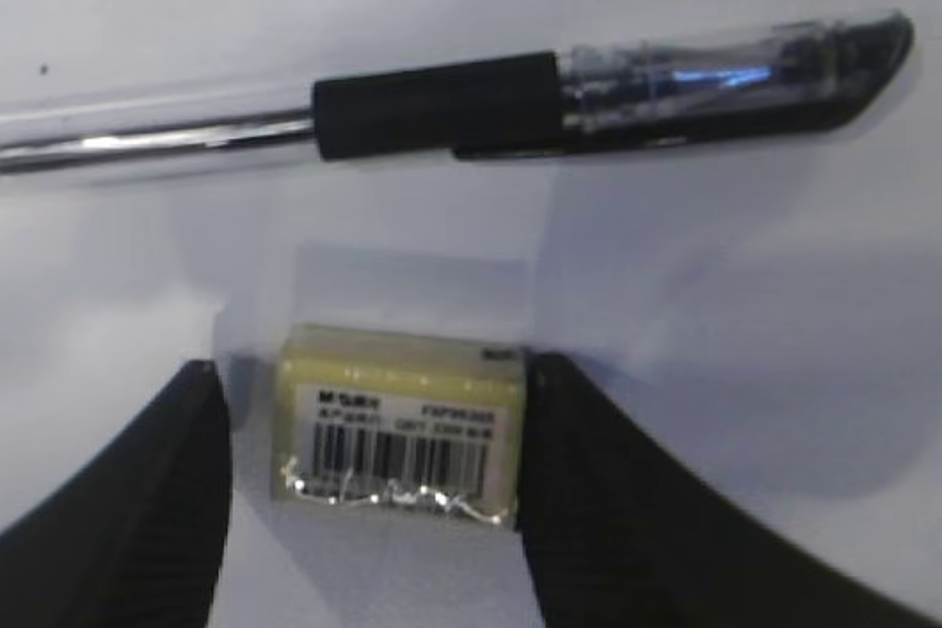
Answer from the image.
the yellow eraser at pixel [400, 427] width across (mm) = 21
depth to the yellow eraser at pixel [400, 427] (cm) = 10.7
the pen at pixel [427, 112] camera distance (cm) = 10.1
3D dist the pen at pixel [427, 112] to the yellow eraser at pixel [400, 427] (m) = 0.038
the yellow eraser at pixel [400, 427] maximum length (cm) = 3.1
